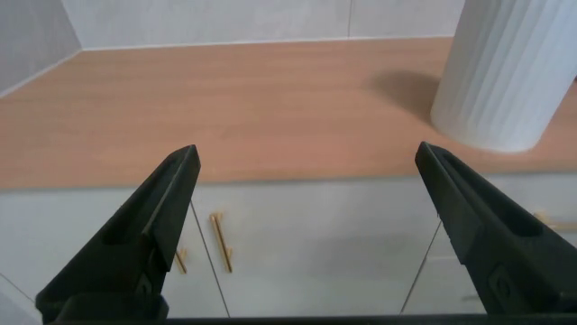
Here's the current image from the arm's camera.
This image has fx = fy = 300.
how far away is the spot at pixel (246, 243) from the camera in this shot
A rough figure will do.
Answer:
about 0.46 metres
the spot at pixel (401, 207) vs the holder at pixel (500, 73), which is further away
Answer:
the spot at pixel (401, 207)
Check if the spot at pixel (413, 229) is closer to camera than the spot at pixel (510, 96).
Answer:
no
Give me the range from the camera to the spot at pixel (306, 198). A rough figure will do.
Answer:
about 0.39 metres
